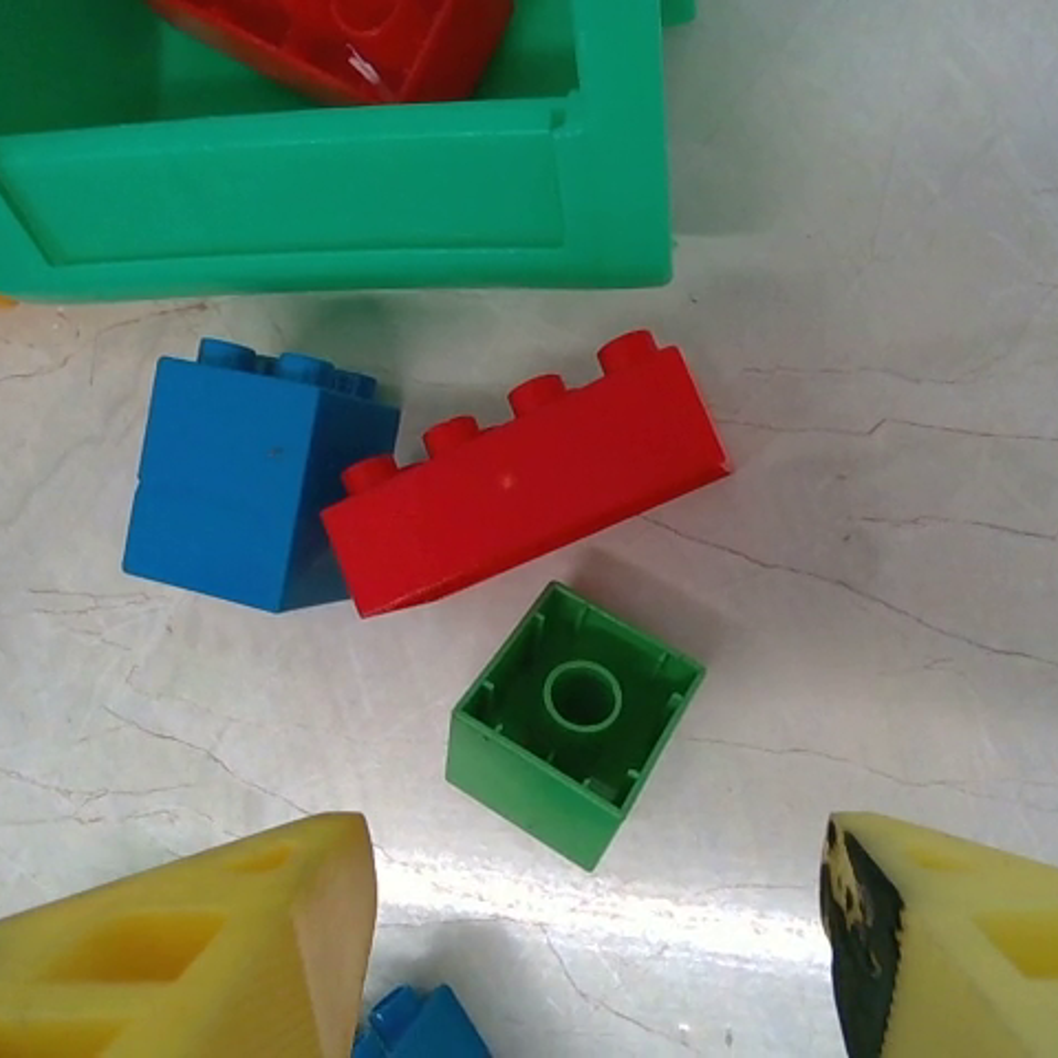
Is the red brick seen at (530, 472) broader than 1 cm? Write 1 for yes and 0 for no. 1
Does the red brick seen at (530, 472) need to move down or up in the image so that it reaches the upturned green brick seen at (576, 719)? Down.
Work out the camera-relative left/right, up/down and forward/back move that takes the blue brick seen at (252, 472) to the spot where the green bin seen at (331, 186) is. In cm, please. Right: 2 cm; up: 4 cm; back: 1 cm.
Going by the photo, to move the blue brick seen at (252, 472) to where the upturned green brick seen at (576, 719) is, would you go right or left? Right.
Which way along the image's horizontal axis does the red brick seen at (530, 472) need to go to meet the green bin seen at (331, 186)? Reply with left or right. Left.
